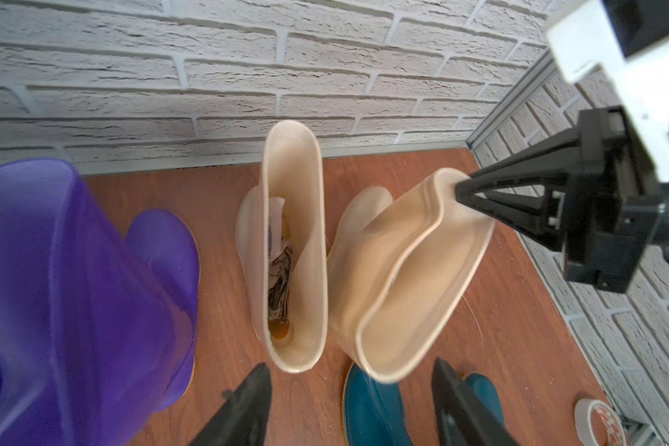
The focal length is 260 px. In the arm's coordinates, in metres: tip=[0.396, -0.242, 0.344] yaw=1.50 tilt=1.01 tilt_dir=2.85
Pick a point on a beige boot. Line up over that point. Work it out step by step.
Beige boot: at (291, 175)
Going straight down, the gripper lands at: (279, 375)
Gap right in the image ≈ -0.028 m (measured in the arm's xy plane; from this camera angle, the point appears right of the landing spot)
Gap up in the image ≈ 0.144 m
Image right, in the arm's axes = (cos(yaw), sin(yaw)) = (cos(1.50), sin(1.50)) = (0.071, 0.997)
Image up, in the arm's axes = (-sin(yaw), cos(yaw)) = (-0.997, 0.071)
Move = gap right · image right + gap up · image up = -0.028 · (0.071, 0.997) + 0.144 · (-0.997, 0.071) = (-0.146, -0.018) m
Goal = tip + move = (0.396, -0.242) + (-0.146, -0.018) = (0.250, -0.260) m
Distance to move = √((-0.146)² + (-0.018)²) = 0.147 m
Lined up already (within 0.02 m)? 0.147 ≥ 0.02, so no
